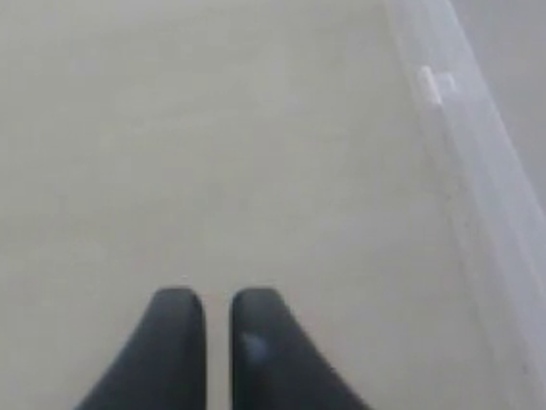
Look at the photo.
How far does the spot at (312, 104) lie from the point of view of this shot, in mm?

451 mm

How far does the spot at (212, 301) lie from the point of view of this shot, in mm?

106 mm

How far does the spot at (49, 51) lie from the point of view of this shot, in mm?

519 mm

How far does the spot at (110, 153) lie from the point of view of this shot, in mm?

441 mm

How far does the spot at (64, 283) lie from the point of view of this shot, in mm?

379 mm

